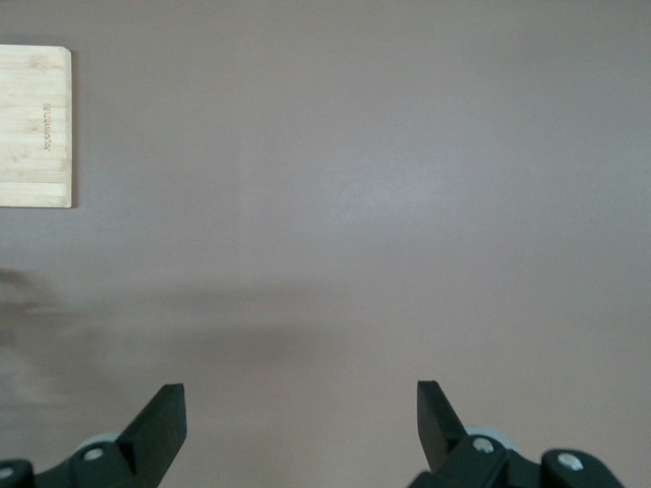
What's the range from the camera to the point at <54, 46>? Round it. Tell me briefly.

Close to 60 cm.

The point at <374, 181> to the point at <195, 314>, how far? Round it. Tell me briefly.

Best guess: 35 cm.

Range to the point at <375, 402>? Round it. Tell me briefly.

The camera is 62 cm from the point at <375, 402>.

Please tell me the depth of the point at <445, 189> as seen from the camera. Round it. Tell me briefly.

That's 61 cm.

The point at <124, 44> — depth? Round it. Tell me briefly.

Its depth is about 60 cm.

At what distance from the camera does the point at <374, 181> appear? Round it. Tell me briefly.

Depth: 61 cm.

